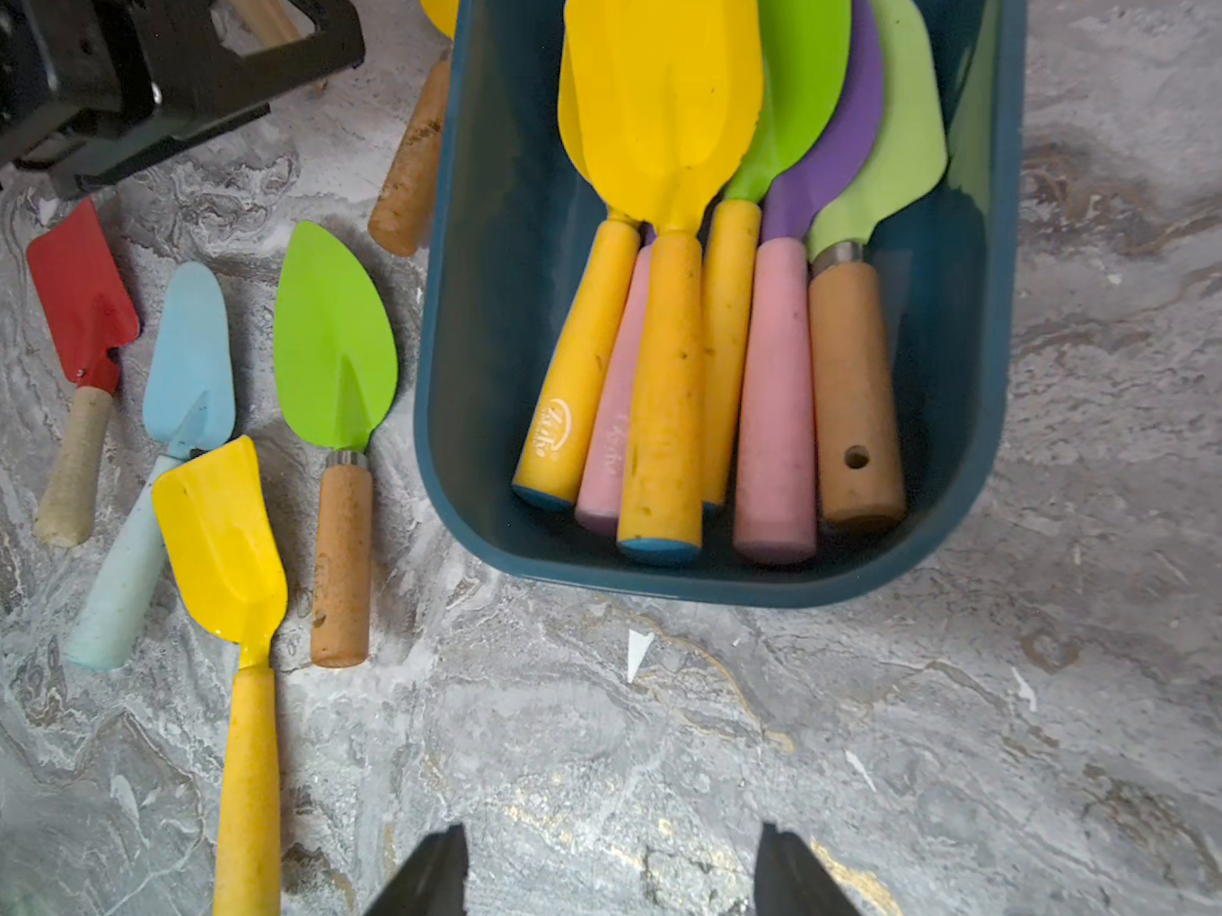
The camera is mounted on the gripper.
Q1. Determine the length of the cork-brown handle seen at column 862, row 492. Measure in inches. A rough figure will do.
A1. around 3 inches

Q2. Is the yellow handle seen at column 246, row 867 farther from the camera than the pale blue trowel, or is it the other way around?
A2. the pale blue trowel

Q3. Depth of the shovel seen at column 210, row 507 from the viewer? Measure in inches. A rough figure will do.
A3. around 11 inches

